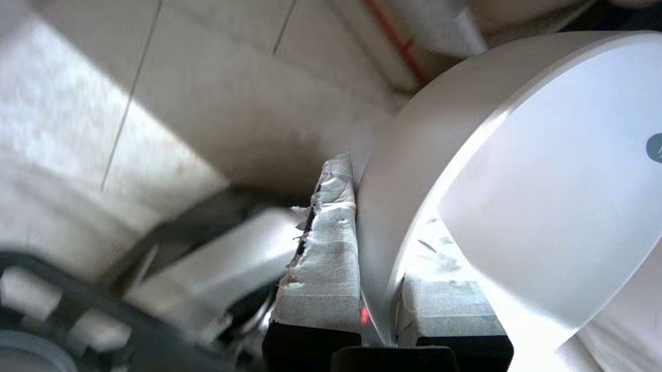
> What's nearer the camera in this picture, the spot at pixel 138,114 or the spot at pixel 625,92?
the spot at pixel 625,92
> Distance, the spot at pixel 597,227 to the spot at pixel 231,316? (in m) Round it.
0.50 m
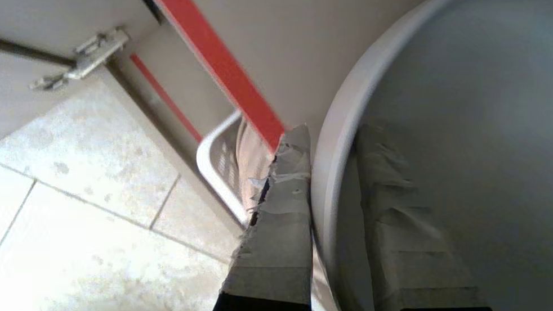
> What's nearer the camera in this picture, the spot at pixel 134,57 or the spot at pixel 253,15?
the spot at pixel 253,15
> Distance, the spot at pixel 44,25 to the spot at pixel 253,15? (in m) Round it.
0.25 m
